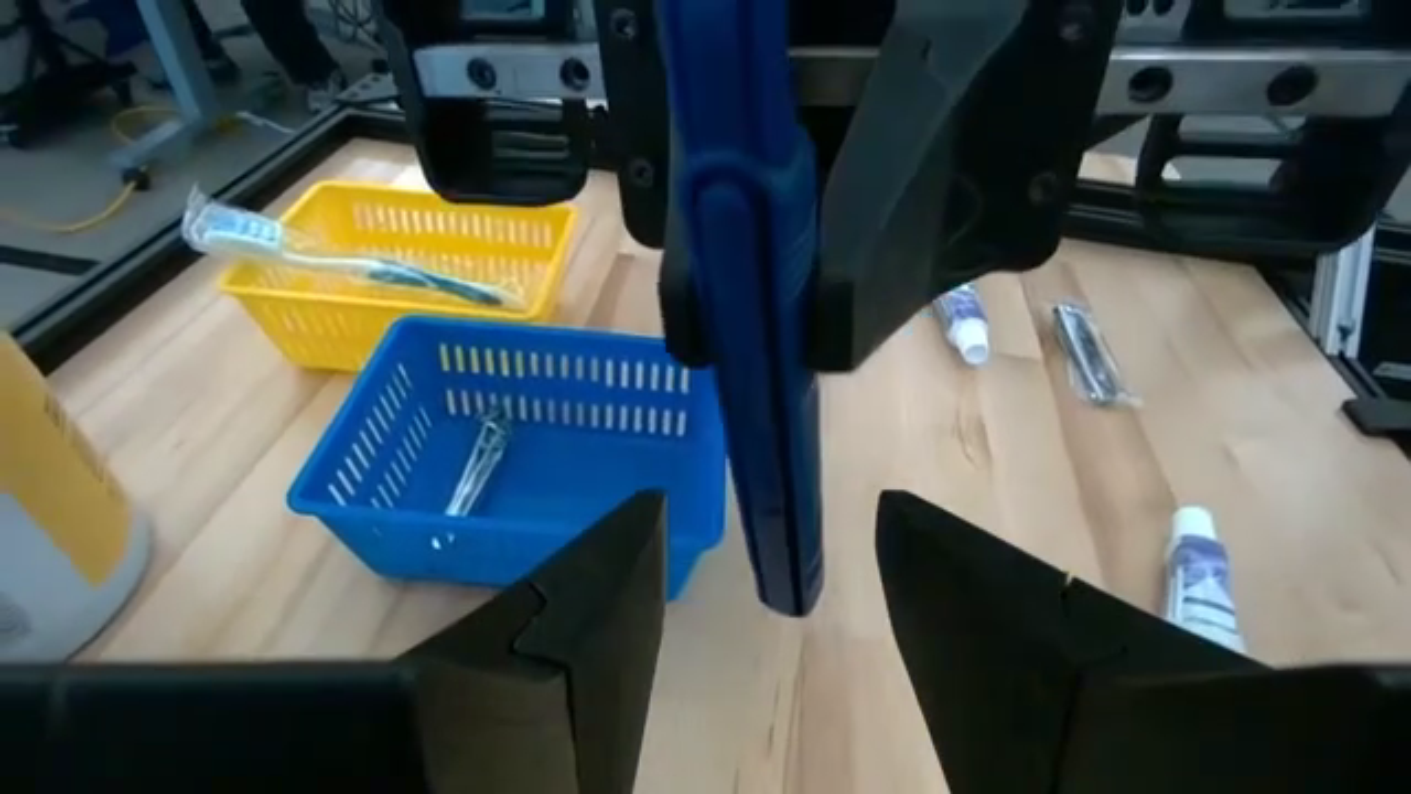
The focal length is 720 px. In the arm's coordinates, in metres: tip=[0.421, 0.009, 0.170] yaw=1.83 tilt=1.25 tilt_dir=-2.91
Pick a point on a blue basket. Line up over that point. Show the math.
Blue basket: at (614, 411)
Where the gripper would land: (777, 528)
Offset right in the image ~ -0.045 m
Offset up in the image ~ 0.193 m
Image right, in the arm's axes = (cos(yaw), sin(yaw)) = (cos(1.83), sin(1.83)) = (-0.256, 0.967)
Image up, in the arm's axes = (-sin(yaw), cos(yaw)) = (-0.967, -0.256)
Move = offset right * image right + offset up * image up = -0.045 * (-0.256, 0.967) + 0.193 * (-0.967, -0.256) = (-0.175, -0.093) m
Target = tip + move = (0.421, 0.009) + (-0.175, -0.093) = (0.246, -0.084) m
Distance to move = sqrt((-0.175)**2 + (-0.093)**2) = 0.198 m
Lined up before moving (within 0.02 m)? 0.198 >= 0.02, so no
